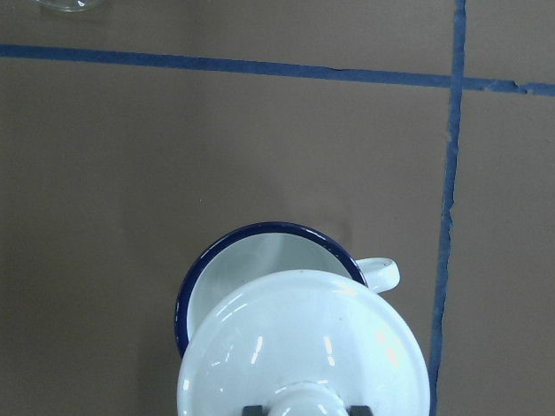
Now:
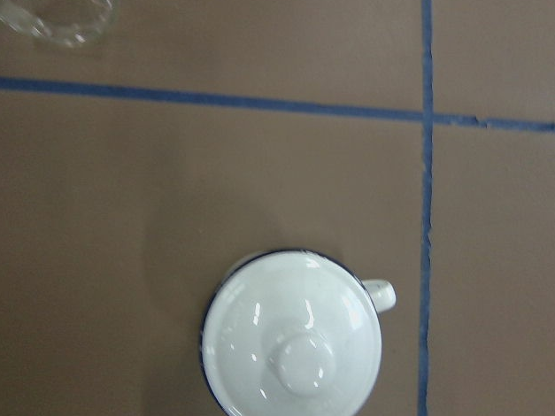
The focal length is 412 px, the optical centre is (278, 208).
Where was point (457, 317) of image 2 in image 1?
[477, 301]
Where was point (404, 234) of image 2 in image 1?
[422, 209]
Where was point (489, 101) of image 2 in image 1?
[530, 63]
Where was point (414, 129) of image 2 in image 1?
[440, 95]
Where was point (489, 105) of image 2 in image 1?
[531, 68]
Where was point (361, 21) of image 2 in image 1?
out of view
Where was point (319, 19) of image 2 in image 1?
out of view
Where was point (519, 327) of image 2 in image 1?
[548, 317]
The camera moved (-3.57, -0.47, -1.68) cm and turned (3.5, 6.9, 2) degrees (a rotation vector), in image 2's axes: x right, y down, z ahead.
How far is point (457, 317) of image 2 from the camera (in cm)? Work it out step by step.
Same point in image 1: (477, 301)
Lens distortion: small
With the camera's turn undone = (477, 301) rotated by (-3.5, -6.9, -2) degrees = (425, 317)
Parallax in x = 425 - 457 = -32 px
Pixels from centre = 425 - 278 = 147 px
Depth = (focal length * move right - pixels from centre * move ahead) / parallax = (412 * (-3.57) - 147 * (-1.68)) / (-32) = (-1470.84 - (-246.96)) / (-32) = -1223.88 / (-32) = 38.2 cm
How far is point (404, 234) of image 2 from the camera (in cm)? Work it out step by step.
Same point in image 1: (422, 209)
Lens distortion: small
With the camera's turn undone = (422, 209) rotated by (-3.5, -6.9, -2) degrees = (369, 230)
Parallax in x = 369 - 404 = -35 px
Pixels from centre = 369 - 278 = 91 px
Depth = (focal length * move right - pixels from centre * move ahead) / parallax = (412 * (-3.57) - 91 * (-1.68)) / (-35) = (-1470.84 - (-152.88)) / (-35) = -1317.96 / (-35) = 37.7 cm
